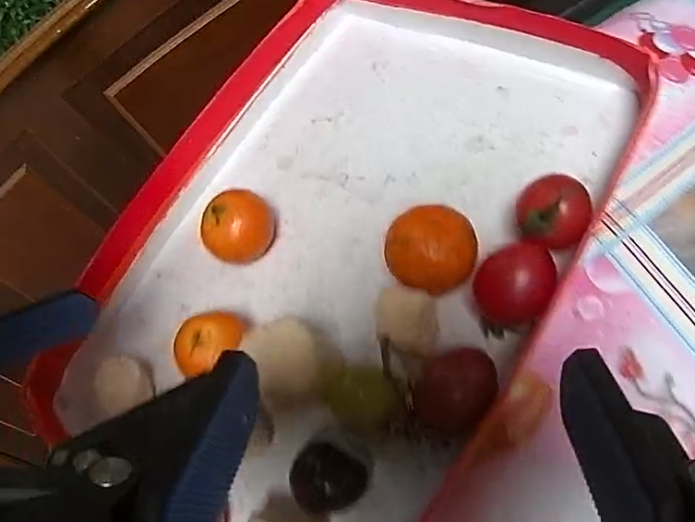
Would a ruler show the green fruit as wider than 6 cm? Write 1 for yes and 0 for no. 0
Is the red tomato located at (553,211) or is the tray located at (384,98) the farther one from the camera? the tray
